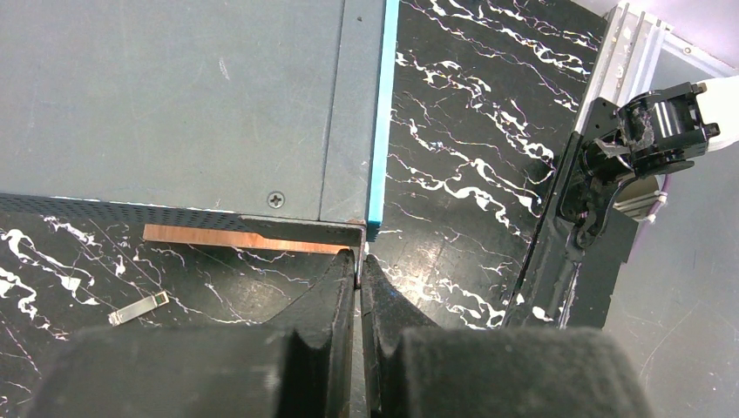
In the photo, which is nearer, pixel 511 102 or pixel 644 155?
pixel 644 155

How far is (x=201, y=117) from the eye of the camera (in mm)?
124

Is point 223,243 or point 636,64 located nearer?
point 223,243

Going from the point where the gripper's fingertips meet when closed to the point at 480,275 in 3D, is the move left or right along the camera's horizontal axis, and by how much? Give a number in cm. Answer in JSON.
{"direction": "right", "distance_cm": 14.7}

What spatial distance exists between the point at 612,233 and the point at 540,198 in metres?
0.111

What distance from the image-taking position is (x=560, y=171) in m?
0.510

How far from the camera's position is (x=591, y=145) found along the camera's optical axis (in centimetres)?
50.0

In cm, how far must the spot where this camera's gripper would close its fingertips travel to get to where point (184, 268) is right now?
32.4

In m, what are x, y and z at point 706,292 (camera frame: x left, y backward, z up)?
(-0.469, -0.508, -0.109)

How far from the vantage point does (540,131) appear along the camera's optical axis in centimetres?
52.2

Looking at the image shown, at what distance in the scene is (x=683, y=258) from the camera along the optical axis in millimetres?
514

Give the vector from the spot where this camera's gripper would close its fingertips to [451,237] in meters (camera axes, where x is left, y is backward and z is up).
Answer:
(-0.113, -0.316, -0.013)

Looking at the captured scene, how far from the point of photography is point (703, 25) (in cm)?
58.6

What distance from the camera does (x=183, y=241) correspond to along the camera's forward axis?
40.4 cm

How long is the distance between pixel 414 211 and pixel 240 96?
1.170ft

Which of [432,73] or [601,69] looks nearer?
[432,73]

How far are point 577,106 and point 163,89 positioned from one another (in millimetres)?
575

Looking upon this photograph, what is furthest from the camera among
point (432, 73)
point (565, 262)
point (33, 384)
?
point (432, 73)

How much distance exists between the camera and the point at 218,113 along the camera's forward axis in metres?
0.124

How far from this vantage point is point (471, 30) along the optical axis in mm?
542

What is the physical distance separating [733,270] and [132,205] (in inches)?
28.43

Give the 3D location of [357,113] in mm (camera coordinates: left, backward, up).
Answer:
(2, -127, 33)

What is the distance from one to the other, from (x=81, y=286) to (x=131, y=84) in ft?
1.180

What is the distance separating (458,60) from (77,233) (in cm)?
51.6

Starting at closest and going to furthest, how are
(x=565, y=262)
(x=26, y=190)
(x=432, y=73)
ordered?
(x=26, y=190), (x=565, y=262), (x=432, y=73)

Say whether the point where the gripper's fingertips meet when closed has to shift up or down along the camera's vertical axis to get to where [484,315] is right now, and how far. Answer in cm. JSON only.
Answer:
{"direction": "down", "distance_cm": 10.6}

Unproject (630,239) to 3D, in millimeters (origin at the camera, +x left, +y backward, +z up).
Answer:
(-364, -506, -36)
